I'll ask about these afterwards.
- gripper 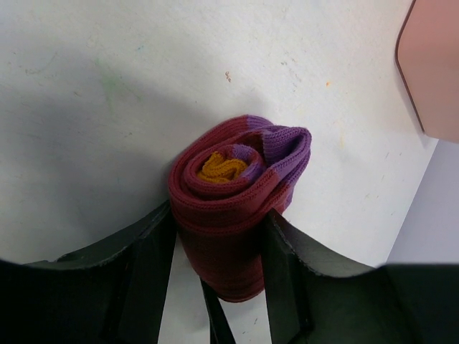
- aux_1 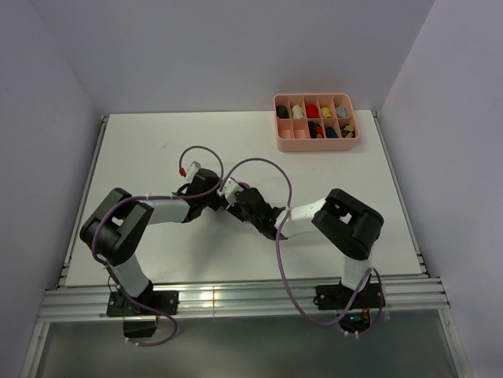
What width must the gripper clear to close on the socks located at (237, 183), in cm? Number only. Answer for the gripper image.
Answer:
4.8
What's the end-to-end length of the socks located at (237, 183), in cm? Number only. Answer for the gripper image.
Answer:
9.8
